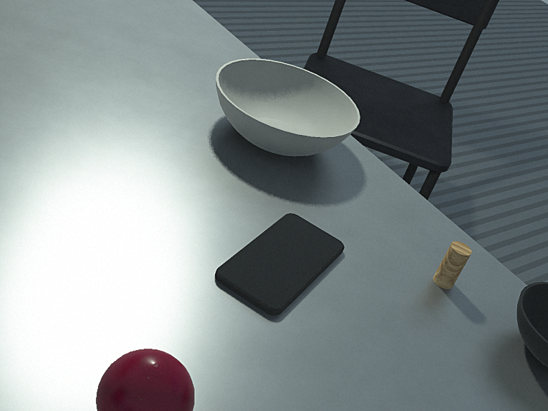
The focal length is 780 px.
<question>Is the cylinder at x=452, y=264 farther from the camera than the bowl at x=284, y=107, or is it the other way around? Answer in a sentence.</question>
<answer>The bowl sits farther back.</answer>
<question>Depth estimate for the phone at x=279, y=264, please. Answer in a sentence.</question>
<answer>It's 73.4 centimeters away.</answer>
<question>Compared with the surface at x=263, y=403, is the surface at x=538, y=279 farther from the camera? Answer yes or no.</question>
<answer>yes</answer>
<question>how far away is the surface at x=388, y=218 from the camera in this shot
Tell me briefly.</question>
<answer>Looks like 87.1 centimeters.</answer>
<question>Please tell me the depth of the surface at x=316, y=110 as seen from the camera. Tell me briefly.</question>
<answer>Maybe 98.3 centimeters.</answer>
<question>Looking at this photo, is the surface at x=418, y=335 or the surface at x=0, y=43 farther from where the picture was taken? Answer in a sentence.</question>
<answer>The farther one is the surface at x=0, y=43.</answer>
<question>What is the depth value of the surface at x=233, y=291? Tell me briefly.</question>
<answer>Maybe 69.3 centimeters.</answer>
